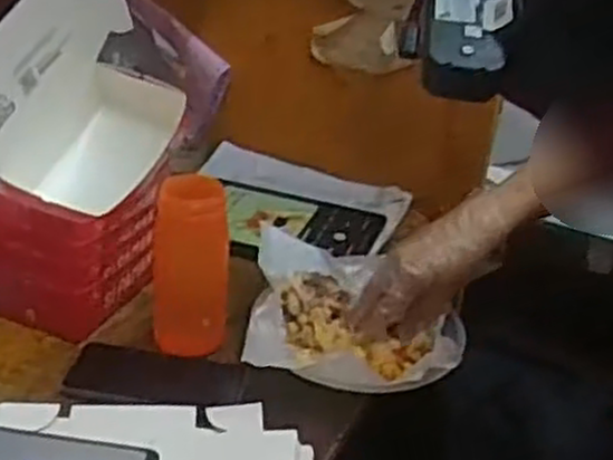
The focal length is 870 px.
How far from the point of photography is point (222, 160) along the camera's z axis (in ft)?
4.055

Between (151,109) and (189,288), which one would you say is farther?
(151,109)

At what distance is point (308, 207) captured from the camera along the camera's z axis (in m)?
1.121

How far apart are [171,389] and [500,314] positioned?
0.522 meters

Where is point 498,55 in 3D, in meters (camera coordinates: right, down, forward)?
(0.111, -0.101, 0.505)

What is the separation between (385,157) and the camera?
1.178 meters

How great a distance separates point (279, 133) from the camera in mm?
1214

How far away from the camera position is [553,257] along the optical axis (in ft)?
3.822

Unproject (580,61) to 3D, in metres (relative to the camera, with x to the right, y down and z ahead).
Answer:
(0.163, -0.100, 0.521)

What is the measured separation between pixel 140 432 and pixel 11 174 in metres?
0.303

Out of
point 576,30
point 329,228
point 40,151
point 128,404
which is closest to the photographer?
point 576,30

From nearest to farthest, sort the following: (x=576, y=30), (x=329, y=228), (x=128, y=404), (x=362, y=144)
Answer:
(x=576, y=30)
(x=128, y=404)
(x=329, y=228)
(x=362, y=144)

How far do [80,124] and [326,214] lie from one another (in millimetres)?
331

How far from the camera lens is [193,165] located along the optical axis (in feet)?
4.001

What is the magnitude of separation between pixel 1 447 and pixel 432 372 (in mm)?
369

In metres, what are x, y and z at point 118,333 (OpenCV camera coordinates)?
(-0.187, 0.103, 0.867)

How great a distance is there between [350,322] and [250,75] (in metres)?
0.465

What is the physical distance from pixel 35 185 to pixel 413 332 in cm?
41.4

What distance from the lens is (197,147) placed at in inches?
48.58

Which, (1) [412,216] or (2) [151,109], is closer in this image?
(2) [151,109]

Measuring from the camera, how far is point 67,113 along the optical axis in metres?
0.918

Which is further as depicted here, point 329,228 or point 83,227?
point 329,228

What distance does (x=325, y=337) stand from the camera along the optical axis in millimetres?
864
